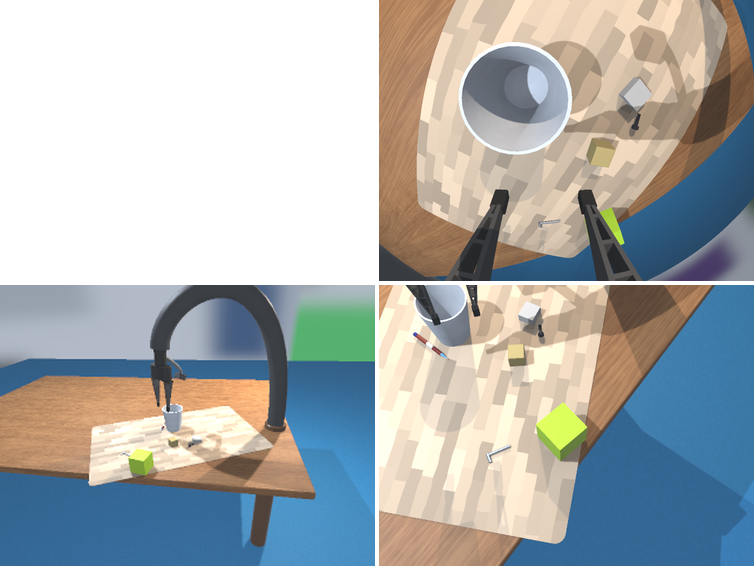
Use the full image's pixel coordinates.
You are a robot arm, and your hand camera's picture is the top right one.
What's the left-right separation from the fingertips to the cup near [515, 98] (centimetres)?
It comes to 3.7 cm left.
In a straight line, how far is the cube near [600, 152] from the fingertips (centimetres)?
Estimated at 12.4 cm.
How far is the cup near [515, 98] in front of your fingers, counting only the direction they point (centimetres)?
12.1 cm more.
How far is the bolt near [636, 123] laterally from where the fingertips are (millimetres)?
Roughly 136 mm right for the bolt near [636, 123].
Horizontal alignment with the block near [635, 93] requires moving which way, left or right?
Right, no doubt.
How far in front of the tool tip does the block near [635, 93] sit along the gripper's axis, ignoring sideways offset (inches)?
4.2 in ahead.
